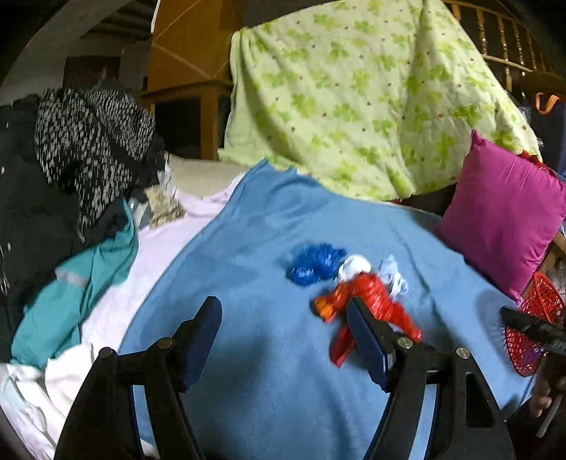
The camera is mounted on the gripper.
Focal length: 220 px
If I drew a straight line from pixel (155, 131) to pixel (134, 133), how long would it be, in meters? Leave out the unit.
0.13
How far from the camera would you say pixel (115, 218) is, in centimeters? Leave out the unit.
36
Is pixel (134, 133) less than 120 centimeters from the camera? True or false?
True.
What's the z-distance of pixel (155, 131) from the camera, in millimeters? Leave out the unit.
676
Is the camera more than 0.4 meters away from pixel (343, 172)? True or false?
True.
